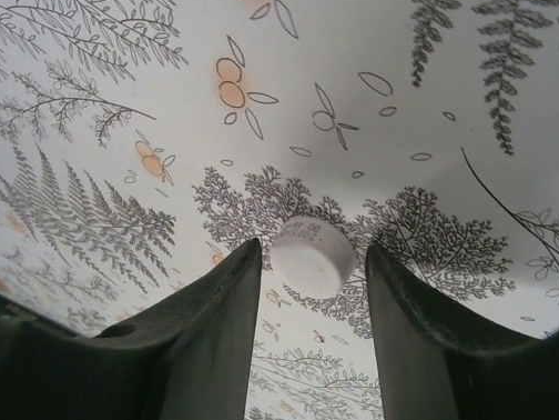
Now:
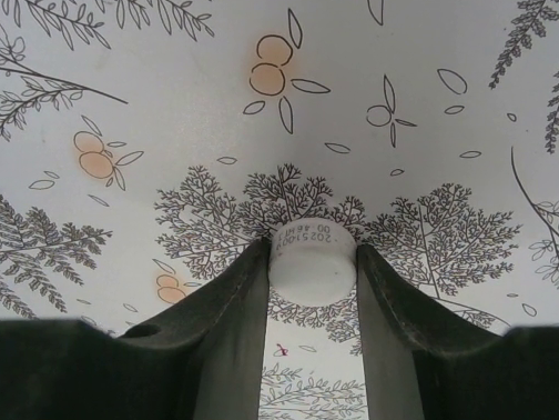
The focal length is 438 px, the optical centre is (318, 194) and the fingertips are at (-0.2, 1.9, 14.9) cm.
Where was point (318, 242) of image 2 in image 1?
[306, 240]
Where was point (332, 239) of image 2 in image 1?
[316, 238]
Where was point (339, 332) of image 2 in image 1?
[361, 329]
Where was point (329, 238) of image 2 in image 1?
[315, 236]
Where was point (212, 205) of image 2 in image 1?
[228, 199]
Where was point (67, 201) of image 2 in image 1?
[145, 192]
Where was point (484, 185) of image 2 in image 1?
[447, 189]
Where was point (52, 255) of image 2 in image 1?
[149, 232]
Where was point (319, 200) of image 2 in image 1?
[302, 199]
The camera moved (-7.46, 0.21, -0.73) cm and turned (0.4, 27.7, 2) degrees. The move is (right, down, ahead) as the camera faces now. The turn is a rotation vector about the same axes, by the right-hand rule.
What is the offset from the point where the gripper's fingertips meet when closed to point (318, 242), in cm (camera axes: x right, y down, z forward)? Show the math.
In image 1: (306, 240)
Lens distortion: small
Without the rotation = (306, 240) rotated by (-0.4, -27.7, -2) degrees = (75, 255)
Parallax in x = 75 - 318 = -243 px
Pixels from centre = 75 - 318 = -243 px
Depth = (focal length * move right - pixels from centre * move ahead) / parallax = (438 * (-7.46) - (-243) * (-0.73)) / (-243) = (-3267.48 - 177.39) / (-243) = -3444.87 / (-243) = 14.2 cm
Right of the camera = (x - centre x) * depth / focal length = (318 - 318) * 14.2 / 438 = 0.0 cm
Down from the camera = (y - centre y) * depth / focal length = (242 - 194) * 14.2 / 438 = 1.6 cm
From the fingertips = (right, down, depth) - fingertips = (0.0, 1.6, 14.2) - (-0.2, 1.9, 14.9) = (0.2, -0.3, -0.7) cm
Is that point where the fingertips would close? yes
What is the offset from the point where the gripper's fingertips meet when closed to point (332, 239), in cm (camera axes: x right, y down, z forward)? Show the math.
In image 1: (316, 238)
Lens distortion: small
Without the rotation = (316, 238) rotated by (-0.4, -27.7, -2) degrees = (87, 251)
Parallax in x = 87 - 332 = -245 px
Pixels from centre = 87 - 318 = -231 px
Depth = (focal length * move right - pixels from centre * move ahead) / parallax = (438 * (-7.46) - (-231) * (-0.73)) / (-245) = (-3267.48 - 168.63) / (-245) = -3436.11 / (-245) = 14.0 cm
Right of the camera = (x - centre x) * depth / focal length = (332 - 318) * 14.0 / 438 = 0.4 cm
Down from the camera = (y - centre y) * depth / focal length = (239 - 194) * 14.0 / 438 = 1.4 cm
From the fingertips = (right, down, depth) - fingertips = (0.4, 1.4, 14.0) - (-0.2, 1.9, 14.9) = (0.6, -0.5, -0.9) cm
Is that point where the fingertips would close? maybe
